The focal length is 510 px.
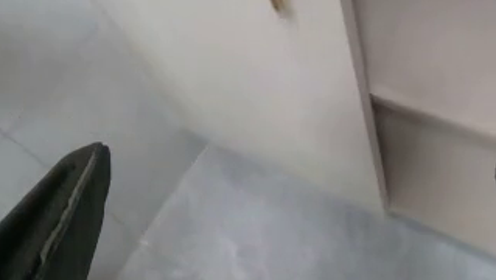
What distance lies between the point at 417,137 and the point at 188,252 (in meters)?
0.473

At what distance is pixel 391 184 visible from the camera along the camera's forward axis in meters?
0.761

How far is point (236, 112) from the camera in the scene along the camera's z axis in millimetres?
749

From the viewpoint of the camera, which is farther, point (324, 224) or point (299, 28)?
point (324, 224)

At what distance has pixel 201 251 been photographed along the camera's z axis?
967 millimetres

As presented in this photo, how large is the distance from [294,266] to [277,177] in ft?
0.608

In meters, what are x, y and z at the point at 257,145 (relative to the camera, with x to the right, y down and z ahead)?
(0.016, 0.010, 0.821)

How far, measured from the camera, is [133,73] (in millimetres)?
851

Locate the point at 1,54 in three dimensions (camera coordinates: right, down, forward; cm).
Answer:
(-31.0, -10.7, 66.9)

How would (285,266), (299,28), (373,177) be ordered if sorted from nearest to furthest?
(299,28), (373,177), (285,266)

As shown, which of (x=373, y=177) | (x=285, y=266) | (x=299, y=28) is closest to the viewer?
(x=299, y=28)

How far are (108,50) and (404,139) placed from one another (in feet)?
1.555

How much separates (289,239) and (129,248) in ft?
1.048

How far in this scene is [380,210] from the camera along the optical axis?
74.1 centimetres

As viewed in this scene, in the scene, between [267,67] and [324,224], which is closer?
[267,67]

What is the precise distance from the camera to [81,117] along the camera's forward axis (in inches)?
31.67

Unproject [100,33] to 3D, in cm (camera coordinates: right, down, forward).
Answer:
(-21.5, -15.5, 77.5)

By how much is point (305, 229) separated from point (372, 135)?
1.229 ft

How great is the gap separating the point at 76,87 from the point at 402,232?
1.872ft

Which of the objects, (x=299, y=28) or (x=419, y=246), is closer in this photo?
(x=299, y=28)

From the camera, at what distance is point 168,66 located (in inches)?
29.93

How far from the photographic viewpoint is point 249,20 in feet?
1.690

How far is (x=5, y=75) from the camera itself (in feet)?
2.248
